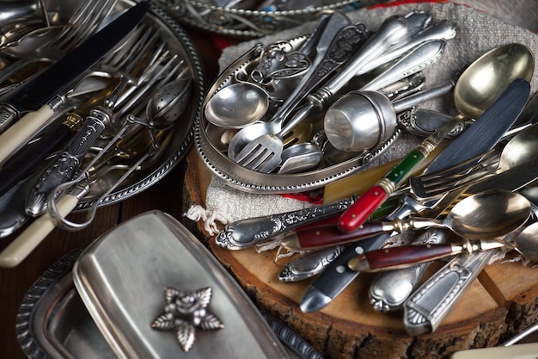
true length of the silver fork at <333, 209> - 17.8 centimetres
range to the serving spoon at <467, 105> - 66.3 centimetres
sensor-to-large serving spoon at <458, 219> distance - 57.8 centimetres
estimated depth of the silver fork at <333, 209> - 59.0 centimetres
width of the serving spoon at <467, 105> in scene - 4.7 centimetres
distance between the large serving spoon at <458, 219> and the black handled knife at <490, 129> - 7.6 centimetres
